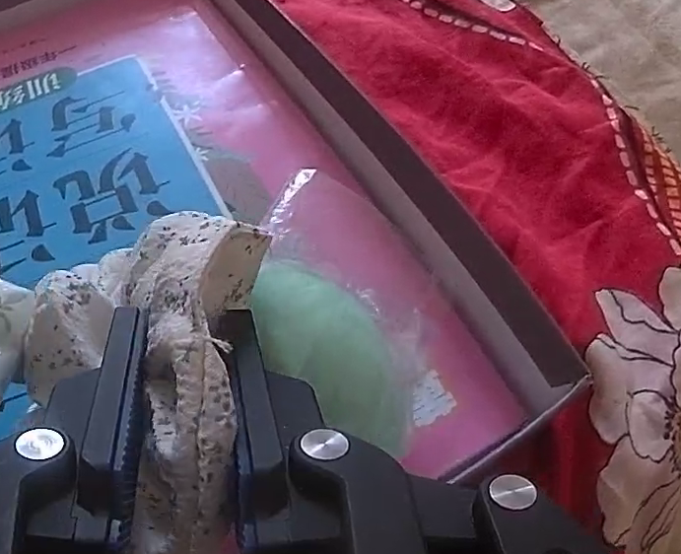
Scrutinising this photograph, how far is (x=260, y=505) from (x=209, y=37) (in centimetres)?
24.7

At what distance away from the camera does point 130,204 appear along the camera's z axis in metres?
0.213

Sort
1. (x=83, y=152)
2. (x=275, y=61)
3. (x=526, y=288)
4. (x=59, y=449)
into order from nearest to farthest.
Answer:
(x=59, y=449)
(x=526, y=288)
(x=83, y=152)
(x=275, y=61)

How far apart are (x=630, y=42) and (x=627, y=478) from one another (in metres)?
0.223

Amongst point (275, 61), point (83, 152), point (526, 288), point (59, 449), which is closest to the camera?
point (59, 449)

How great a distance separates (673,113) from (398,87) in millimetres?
138

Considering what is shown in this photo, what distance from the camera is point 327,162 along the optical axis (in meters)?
0.229

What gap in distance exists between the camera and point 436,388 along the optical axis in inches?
7.13

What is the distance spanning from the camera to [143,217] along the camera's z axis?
0.210 m

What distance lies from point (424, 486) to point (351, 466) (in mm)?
12

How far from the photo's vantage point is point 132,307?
11.0 cm

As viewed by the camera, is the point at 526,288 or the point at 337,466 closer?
the point at 337,466

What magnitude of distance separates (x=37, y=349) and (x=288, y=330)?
5.5cm

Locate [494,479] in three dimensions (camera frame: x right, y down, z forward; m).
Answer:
(0.022, 0.028, 0.079)

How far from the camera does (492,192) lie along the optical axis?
0.722 ft

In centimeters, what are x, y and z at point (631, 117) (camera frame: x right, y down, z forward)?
(12.5, -5.9, 22.9)

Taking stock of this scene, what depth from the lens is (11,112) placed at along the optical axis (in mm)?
241

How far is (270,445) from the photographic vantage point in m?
0.083

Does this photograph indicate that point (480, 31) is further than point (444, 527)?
Yes

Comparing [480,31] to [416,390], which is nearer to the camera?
[416,390]

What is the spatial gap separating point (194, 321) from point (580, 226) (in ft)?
0.523

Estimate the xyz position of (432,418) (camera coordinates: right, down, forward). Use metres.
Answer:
(0.028, 0.042, 0.176)

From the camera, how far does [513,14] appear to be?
0.895ft
